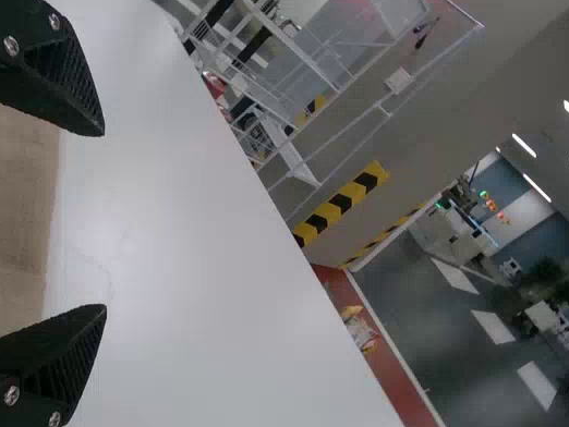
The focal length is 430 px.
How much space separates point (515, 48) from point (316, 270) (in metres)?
1.688

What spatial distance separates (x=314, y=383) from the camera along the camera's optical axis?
47.3 centimetres

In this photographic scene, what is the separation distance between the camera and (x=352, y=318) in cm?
214.2

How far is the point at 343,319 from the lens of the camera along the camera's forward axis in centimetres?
212.2

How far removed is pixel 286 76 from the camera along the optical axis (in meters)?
2.501

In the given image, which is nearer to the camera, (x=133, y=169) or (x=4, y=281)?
(x=4, y=281)

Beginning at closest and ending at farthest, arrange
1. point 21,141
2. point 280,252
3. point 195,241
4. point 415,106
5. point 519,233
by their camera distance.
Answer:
point 21,141 < point 195,241 < point 280,252 < point 415,106 < point 519,233

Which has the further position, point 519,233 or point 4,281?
point 519,233

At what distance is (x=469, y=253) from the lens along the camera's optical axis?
8143 millimetres

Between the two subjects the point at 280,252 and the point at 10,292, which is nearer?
the point at 10,292

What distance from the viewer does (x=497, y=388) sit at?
14.465ft

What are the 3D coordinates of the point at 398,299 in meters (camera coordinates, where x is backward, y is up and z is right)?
(-3.950, -0.783, 1.033)

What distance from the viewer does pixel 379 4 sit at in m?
1.830

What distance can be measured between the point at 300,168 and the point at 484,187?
25.669 feet

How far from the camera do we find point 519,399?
4.819 meters

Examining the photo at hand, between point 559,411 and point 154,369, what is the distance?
7355 mm

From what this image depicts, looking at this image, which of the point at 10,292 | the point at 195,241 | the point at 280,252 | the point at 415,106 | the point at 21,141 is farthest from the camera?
the point at 415,106

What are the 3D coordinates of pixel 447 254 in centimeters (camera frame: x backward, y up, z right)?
(-771.1, -72.8, 287.3)

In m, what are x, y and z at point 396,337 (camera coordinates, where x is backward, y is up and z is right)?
(-3.250, -0.933, 0.836)

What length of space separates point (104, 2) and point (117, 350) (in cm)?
73.6

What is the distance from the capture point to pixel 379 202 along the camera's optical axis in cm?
263.6

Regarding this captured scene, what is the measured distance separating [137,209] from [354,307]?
1905mm

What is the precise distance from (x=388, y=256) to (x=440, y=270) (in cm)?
219.2
